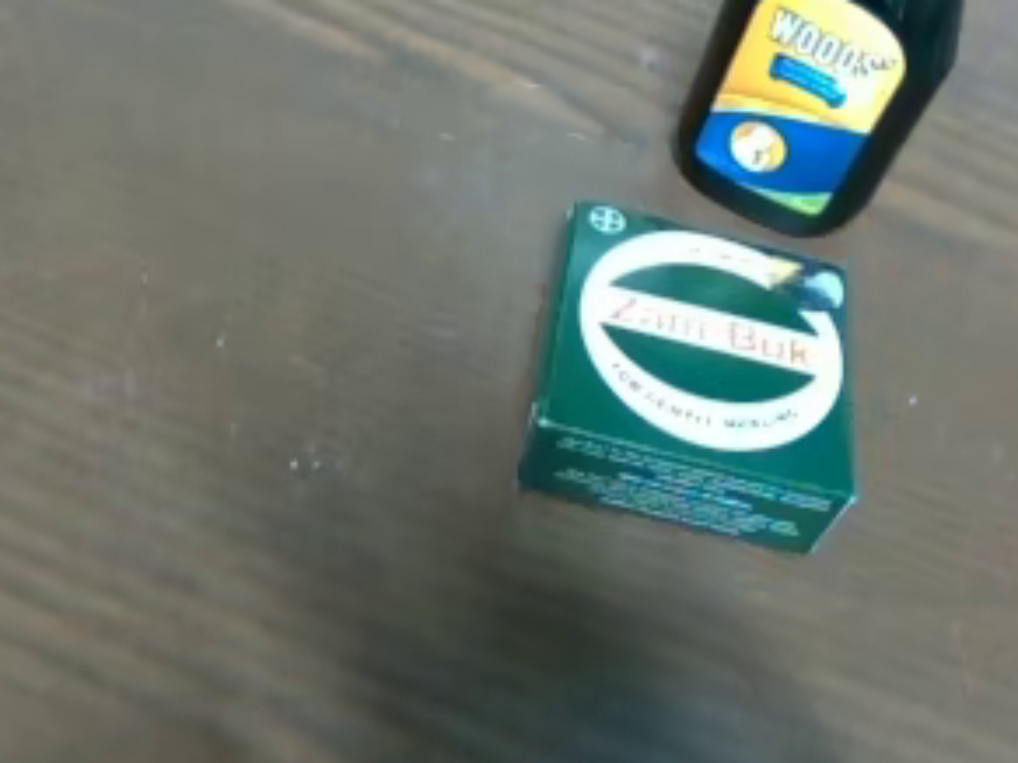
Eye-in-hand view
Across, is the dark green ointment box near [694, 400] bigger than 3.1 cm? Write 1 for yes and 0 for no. 1
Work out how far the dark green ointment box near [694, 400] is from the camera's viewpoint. 22.4 cm
